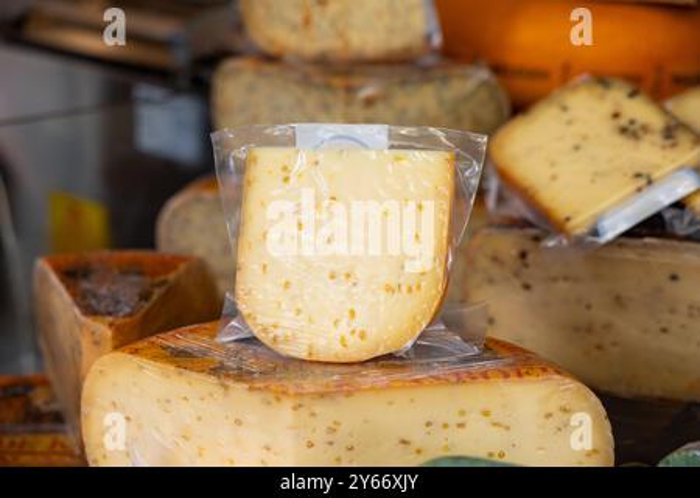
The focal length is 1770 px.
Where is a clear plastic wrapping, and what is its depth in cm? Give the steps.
Position in the image: (346, 234)
Edge pixels: (237, 252), (470, 209)
Size in the image = sqrt((470 - 237)^2 + (252 - 209)^2) = 237 px
Real size: about 11.9 cm
Depth = focal length * real size / size in the image = 1770 * 11.9 / 237 = 88.9 cm
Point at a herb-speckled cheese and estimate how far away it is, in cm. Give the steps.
Position in the image: (330, 408)
Edge pixels: (83, 403), (605, 417)
Size in the image = sqrt((605 - 83)^2 + (417 - 403)^2) = 522 px
Real size: about 26.1 cm
Depth = focal length * real size / size in the image = 1770 * 26.1 / 522 = 88.5 cm
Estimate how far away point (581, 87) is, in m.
1.124
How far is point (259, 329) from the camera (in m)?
0.905
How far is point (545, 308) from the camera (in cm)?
110.7
